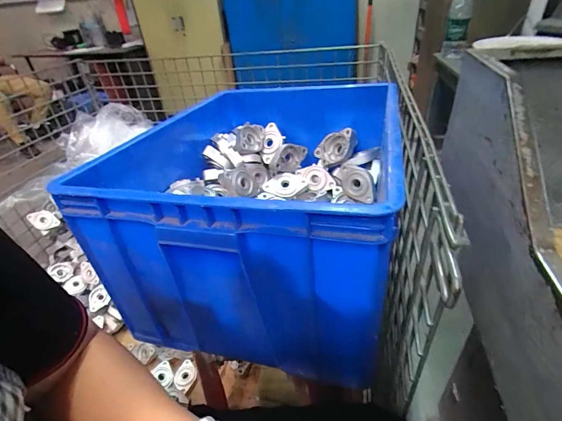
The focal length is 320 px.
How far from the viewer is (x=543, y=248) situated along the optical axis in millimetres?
262

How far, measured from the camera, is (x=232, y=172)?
2.146 ft

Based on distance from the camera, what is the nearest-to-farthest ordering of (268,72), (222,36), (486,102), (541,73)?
(486,102)
(541,73)
(268,72)
(222,36)

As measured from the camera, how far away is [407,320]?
38.3 centimetres

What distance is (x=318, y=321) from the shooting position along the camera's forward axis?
0.38m

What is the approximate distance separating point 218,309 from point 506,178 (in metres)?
0.36

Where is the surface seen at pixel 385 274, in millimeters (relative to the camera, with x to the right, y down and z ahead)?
(104, 64, 318)

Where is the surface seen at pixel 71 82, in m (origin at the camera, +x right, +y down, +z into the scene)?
(-0.790, -0.482, 1.201)

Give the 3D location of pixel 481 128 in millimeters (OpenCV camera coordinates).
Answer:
(240, -98, 380)

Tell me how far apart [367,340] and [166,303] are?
0.905 feet

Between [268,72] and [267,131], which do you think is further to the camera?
[268,72]

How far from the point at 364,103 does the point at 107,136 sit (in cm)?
97.0

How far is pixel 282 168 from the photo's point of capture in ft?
2.48

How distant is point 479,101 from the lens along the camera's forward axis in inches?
15.74

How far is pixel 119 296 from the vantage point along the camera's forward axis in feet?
1.55

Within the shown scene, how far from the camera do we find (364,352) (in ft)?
1.25

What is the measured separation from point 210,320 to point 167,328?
92 millimetres

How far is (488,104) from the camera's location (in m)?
0.37

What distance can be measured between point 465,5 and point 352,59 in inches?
43.43

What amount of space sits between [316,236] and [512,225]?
0.18 m

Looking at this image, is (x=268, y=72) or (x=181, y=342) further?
(x=268, y=72)

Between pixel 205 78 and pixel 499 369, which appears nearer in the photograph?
pixel 499 369

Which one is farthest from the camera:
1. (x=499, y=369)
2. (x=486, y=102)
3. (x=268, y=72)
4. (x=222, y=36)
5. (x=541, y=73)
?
(x=222, y=36)
